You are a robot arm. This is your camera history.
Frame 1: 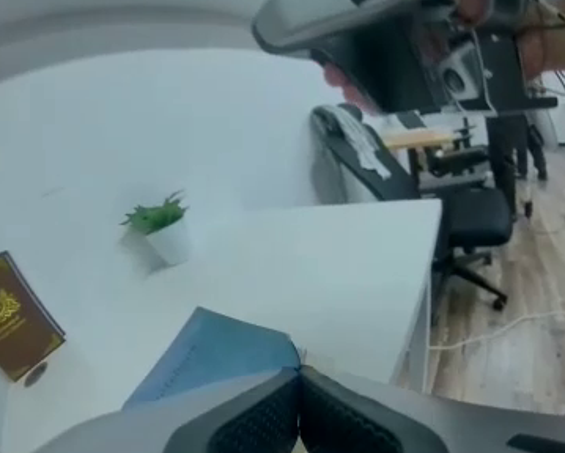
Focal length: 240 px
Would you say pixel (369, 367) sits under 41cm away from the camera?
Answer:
yes
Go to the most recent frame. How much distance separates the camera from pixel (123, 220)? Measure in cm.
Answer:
52.2
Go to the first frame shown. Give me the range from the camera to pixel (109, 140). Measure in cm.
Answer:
49.4
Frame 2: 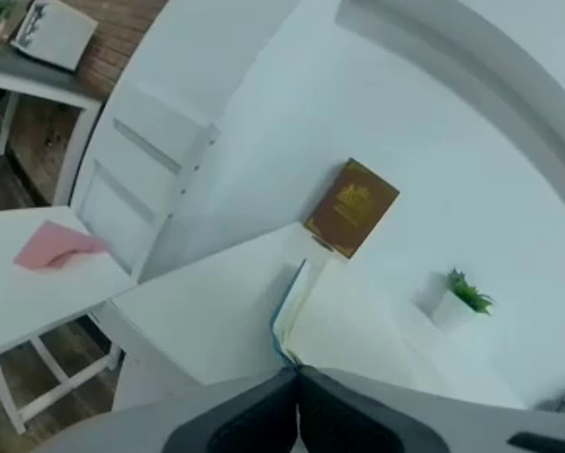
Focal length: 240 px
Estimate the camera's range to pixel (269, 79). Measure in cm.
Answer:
56.9
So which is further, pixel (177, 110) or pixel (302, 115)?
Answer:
pixel (302, 115)
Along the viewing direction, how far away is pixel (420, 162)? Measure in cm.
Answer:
59.2
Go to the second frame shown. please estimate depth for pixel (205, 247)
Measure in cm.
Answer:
75.4
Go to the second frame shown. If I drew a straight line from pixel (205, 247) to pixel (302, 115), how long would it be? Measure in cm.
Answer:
50.4
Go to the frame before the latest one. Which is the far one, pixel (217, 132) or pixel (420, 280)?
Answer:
pixel (217, 132)
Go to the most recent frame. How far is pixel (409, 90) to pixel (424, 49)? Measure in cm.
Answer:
15.0
